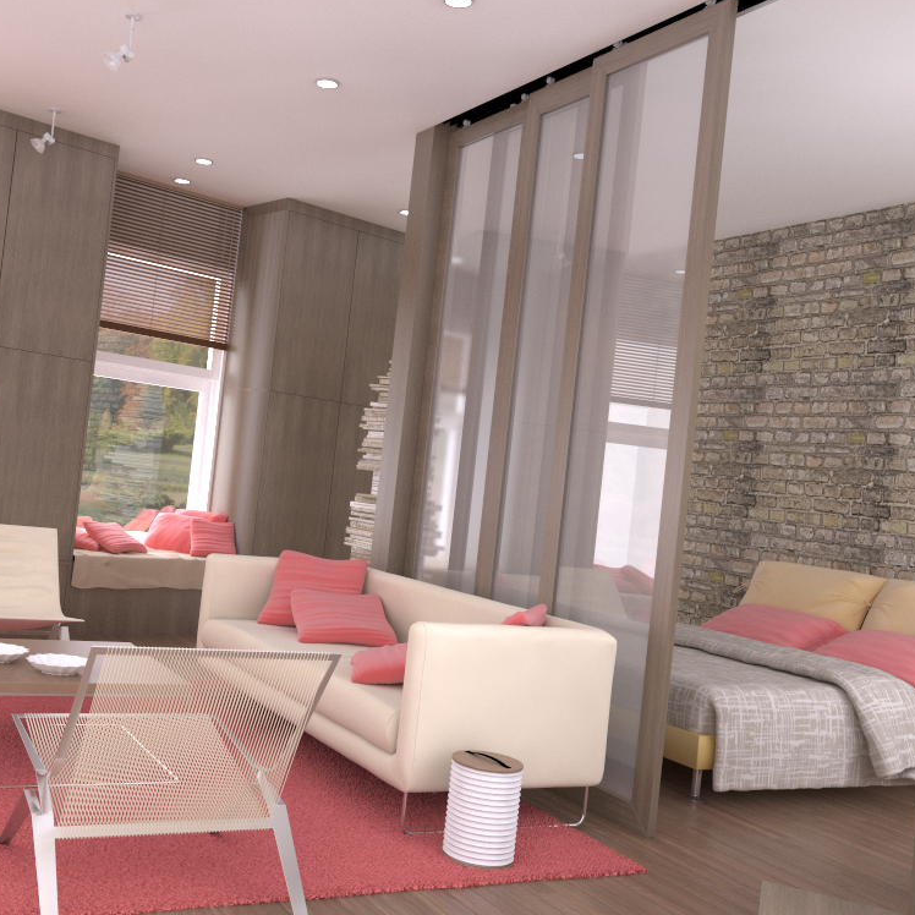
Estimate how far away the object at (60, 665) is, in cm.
406.1
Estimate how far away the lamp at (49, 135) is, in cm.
652.8
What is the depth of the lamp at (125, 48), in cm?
498.8
